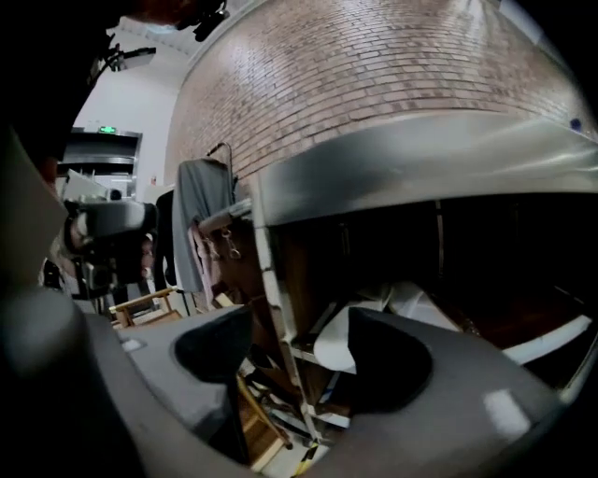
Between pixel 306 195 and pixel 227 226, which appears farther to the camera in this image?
pixel 227 226

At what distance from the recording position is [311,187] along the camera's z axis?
0.142 meters

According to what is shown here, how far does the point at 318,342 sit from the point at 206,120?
1918 millimetres

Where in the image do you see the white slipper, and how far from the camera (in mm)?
(337, 344), 217 mm

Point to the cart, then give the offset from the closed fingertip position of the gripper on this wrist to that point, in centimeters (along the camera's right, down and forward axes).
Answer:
(421, 158), offset (10.7, -12.0, -2.0)

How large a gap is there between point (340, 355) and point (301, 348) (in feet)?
0.246

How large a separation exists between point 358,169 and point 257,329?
308 mm

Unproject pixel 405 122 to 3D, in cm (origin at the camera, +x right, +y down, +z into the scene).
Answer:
(9.2, -10.2, 8.6)

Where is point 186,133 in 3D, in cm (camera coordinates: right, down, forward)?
(-151.7, -139.4, 130.6)

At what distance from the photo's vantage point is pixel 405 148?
92 millimetres

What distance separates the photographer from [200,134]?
1.112 m

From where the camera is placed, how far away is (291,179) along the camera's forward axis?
0.154 meters

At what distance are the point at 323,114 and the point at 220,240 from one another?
0.731 metres

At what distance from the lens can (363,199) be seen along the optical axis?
118 mm

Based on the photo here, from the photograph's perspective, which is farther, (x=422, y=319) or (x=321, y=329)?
(x=321, y=329)

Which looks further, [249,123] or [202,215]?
[249,123]

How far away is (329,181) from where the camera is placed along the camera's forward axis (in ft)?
0.433

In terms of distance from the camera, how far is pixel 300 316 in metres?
0.245

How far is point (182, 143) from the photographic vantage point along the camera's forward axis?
1368mm
